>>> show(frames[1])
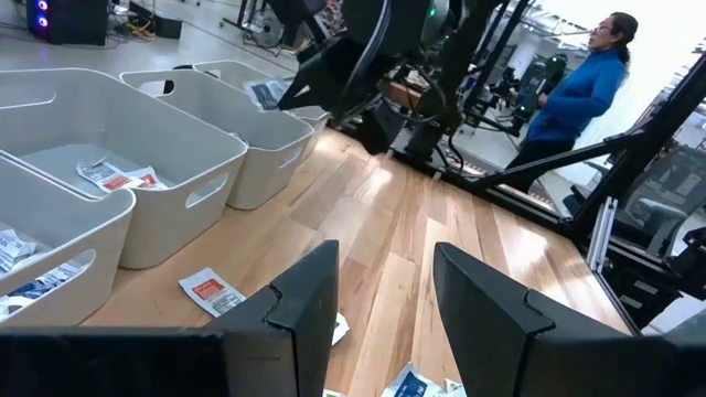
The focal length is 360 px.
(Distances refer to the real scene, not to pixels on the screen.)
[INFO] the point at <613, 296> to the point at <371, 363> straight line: 50.3cm
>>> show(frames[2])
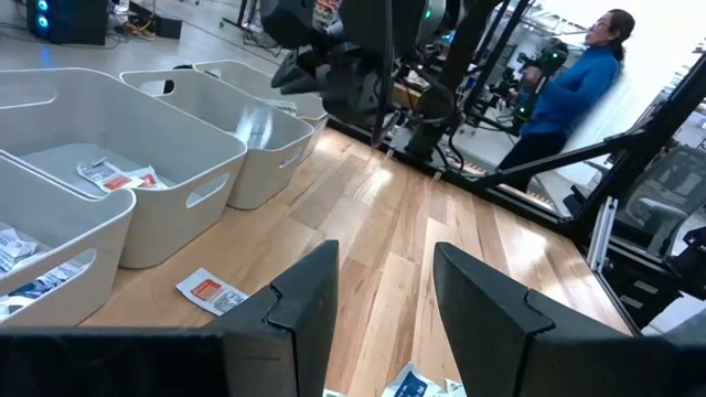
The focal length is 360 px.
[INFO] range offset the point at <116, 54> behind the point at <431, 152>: 209.0cm
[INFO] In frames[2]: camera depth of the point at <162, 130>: 37.1cm
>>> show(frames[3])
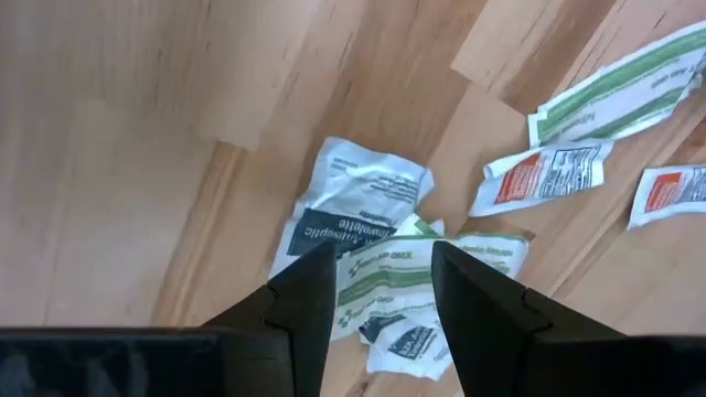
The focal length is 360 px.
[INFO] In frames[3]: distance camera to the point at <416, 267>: 13.2cm
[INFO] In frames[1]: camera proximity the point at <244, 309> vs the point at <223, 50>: the point at <244, 309>
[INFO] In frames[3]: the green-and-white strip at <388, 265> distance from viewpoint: 12.9cm
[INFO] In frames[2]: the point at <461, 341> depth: 8.5cm
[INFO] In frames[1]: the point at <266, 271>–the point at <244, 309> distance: 27.5cm
